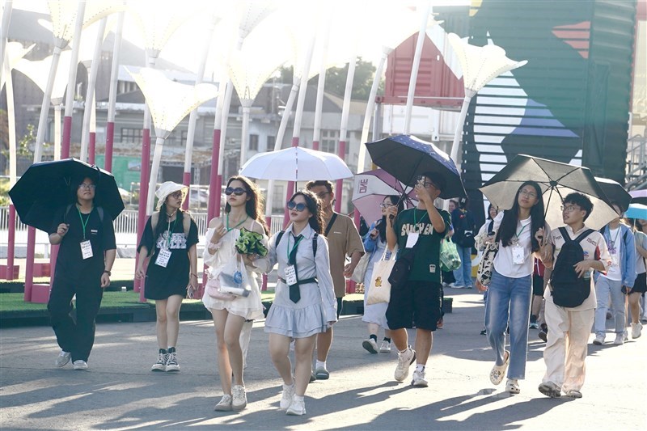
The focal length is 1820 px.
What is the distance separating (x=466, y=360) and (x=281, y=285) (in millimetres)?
6022

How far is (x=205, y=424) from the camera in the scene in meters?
12.9

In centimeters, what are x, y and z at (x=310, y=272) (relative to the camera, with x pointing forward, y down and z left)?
(1376, 43, 10)

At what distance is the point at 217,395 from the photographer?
48.7 feet

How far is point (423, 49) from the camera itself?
52.5 meters

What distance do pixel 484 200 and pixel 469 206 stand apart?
1.85 ft

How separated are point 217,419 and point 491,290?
3.43m

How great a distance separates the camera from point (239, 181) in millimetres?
14598

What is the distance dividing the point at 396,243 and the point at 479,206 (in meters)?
22.7

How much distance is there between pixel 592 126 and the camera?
37.0 m

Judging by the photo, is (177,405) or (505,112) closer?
(177,405)

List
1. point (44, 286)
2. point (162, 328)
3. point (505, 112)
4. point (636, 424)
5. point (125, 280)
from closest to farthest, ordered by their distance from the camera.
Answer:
point (636, 424) → point (162, 328) → point (44, 286) → point (125, 280) → point (505, 112)

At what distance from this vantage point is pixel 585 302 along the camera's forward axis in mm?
15730

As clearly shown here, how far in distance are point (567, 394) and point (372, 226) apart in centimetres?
573

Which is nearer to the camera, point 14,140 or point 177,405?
point 177,405

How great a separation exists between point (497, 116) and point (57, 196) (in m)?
21.2

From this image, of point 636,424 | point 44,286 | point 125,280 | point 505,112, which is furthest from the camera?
point 505,112

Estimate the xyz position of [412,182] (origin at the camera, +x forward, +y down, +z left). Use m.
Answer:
(17.17, -0.31, -0.84)

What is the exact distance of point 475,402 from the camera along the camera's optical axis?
15076mm

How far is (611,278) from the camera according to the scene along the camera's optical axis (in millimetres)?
23077

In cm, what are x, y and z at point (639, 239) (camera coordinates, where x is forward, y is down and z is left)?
(2447, 33, -425)

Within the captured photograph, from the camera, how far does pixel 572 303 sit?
15.6 metres

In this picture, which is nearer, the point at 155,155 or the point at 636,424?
the point at 636,424
